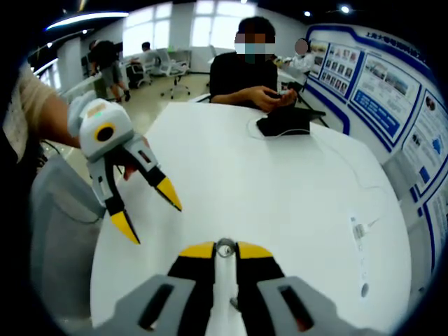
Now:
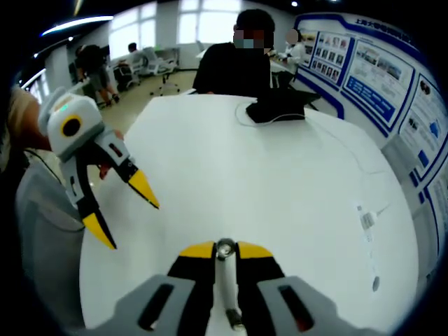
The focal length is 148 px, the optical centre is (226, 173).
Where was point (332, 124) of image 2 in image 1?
[335, 139]
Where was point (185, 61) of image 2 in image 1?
[197, 64]
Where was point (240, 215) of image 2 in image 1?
[247, 219]
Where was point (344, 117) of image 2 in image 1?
[349, 131]
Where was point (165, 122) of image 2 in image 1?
[182, 130]
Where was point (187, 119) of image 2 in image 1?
[202, 128]
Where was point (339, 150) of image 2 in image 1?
[340, 165]
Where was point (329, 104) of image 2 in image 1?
[336, 117]
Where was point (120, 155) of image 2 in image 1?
[149, 161]
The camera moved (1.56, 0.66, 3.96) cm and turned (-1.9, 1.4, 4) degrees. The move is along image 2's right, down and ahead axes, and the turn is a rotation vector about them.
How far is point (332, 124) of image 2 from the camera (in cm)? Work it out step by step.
Same point in image 1: (335, 139)
Lens distortion: too large to triangulate
Depth by eye: about 50.1 cm
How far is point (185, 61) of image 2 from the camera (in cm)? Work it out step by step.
Same point in image 1: (197, 64)
Lens distortion: too large to triangulate
Depth by eye: about 319.3 cm
